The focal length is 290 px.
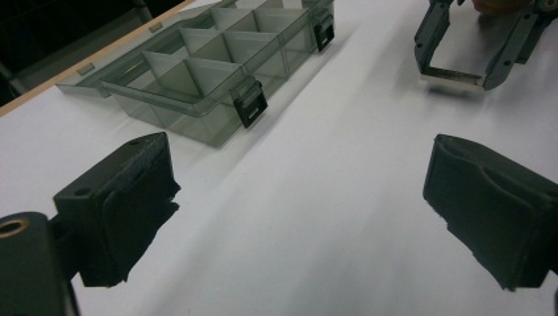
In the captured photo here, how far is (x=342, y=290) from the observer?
0.13 m

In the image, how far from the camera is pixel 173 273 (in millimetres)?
149

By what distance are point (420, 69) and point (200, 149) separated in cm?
16.7

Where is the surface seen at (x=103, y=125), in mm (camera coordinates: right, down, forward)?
(-168, -31, 272)

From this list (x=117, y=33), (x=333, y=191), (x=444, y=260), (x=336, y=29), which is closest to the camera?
(x=444, y=260)

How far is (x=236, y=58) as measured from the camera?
27.2 centimetres

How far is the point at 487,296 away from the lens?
11.3cm

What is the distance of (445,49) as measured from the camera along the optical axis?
0.24 m

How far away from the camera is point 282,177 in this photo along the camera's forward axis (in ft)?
0.59

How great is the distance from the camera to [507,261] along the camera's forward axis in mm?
65

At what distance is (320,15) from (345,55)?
43 mm

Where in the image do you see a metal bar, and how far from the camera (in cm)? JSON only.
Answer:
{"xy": [453, 79], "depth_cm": 18.7}

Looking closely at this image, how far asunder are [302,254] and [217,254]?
4.5 centimetres

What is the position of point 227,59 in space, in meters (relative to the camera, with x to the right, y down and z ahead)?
(-0.050, -0.094, 0.273)

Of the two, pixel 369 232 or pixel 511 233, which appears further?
pixel 369 232

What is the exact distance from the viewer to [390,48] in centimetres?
26.1

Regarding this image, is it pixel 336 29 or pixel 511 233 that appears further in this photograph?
pixel 336 29

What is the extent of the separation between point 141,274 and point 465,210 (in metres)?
0.15
